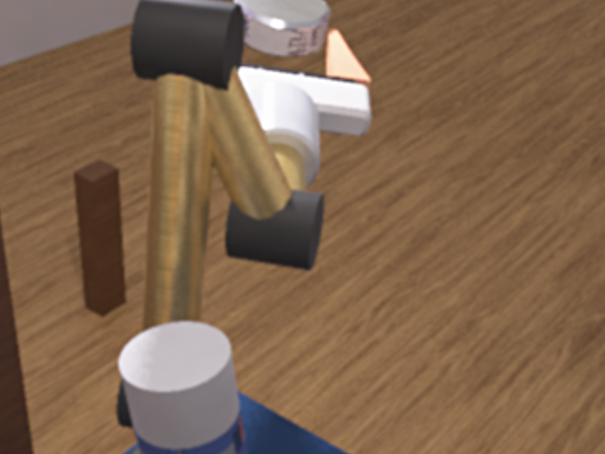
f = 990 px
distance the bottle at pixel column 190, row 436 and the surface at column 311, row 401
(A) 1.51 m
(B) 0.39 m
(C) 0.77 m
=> A
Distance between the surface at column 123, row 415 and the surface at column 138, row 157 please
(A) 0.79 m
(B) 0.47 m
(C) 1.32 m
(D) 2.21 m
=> D
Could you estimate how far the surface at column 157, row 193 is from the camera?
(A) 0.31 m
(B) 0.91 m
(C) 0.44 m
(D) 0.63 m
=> D
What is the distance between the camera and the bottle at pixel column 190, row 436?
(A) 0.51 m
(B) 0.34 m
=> A
